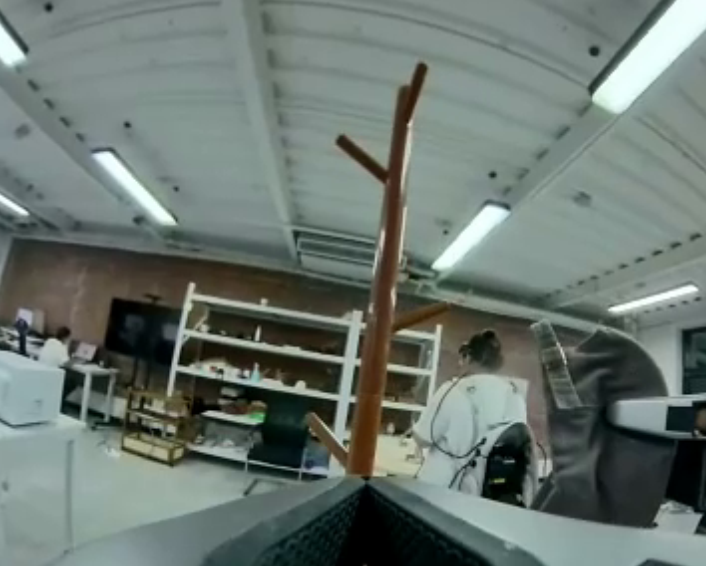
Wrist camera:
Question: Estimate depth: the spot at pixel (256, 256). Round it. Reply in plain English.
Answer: The distance from the camera to the spot at pixel (256, 256) is 13 ft.

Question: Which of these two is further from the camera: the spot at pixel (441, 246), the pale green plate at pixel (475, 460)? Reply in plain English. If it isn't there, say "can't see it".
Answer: can't see it

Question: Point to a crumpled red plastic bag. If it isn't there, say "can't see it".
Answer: can't see it

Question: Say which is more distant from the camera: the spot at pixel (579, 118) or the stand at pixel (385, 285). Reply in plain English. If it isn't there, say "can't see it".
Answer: Of the pair the spot at pixel (579, 118) and the stand at pixel (385, 285), the one farther out is the spot at pixel (579, 118).

